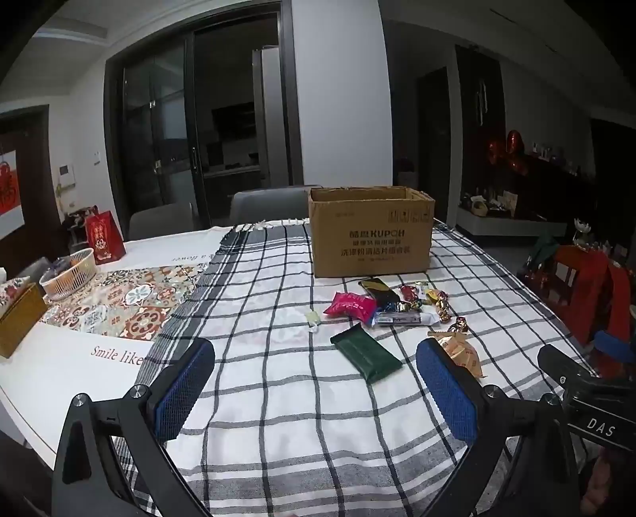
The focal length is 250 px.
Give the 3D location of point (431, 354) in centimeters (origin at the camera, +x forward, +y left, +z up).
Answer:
(9.1, -4.9, -3.5)

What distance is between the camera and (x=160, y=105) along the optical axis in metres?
1.244

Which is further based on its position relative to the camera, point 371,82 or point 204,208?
point 204,208

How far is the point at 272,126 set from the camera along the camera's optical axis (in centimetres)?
147.5

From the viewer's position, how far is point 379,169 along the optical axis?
1.483 meters

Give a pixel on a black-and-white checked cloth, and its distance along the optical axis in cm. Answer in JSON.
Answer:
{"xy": [278, 418], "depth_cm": 22.8}

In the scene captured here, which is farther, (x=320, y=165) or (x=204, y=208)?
(x=204, y=208)

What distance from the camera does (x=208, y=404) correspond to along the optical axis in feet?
0.785

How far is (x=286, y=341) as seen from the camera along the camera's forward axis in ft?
1.099

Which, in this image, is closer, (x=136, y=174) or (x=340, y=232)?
(x=340, y=232)

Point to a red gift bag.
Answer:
(104, 238)

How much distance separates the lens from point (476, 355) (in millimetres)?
239

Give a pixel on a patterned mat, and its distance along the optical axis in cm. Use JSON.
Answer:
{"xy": [131, 298], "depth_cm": 45.2}

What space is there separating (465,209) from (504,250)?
680 mm

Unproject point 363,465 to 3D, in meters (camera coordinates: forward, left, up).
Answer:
(0.171, -0.044, -0.181)

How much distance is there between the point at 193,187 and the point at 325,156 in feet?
3.245

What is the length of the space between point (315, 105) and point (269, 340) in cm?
146.8

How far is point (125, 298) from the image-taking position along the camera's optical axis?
1.502 feet

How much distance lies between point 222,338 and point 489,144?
9.891 feet

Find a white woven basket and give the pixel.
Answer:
(70, 275)

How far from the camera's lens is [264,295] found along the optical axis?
1.457ft

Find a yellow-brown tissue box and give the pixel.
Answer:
[18, 322]
